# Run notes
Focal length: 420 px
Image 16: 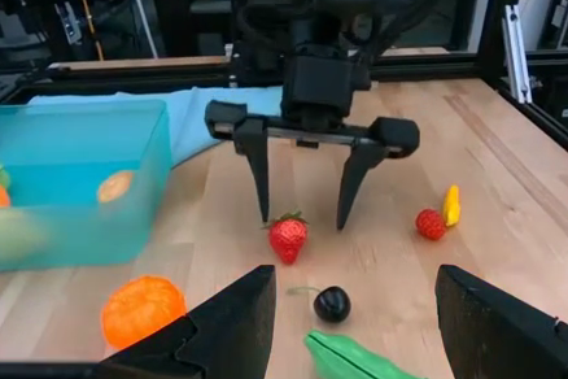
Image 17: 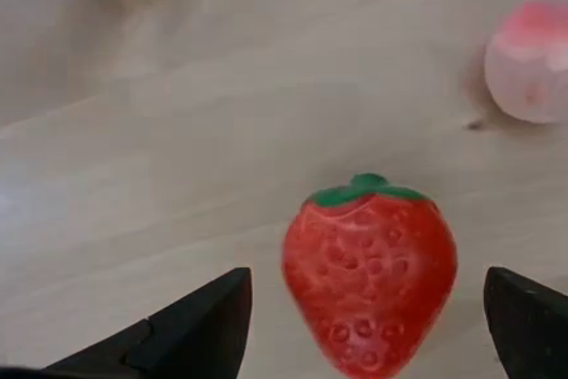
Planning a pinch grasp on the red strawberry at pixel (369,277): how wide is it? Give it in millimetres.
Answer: 40
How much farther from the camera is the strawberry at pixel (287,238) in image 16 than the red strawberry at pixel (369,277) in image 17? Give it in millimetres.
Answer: 242
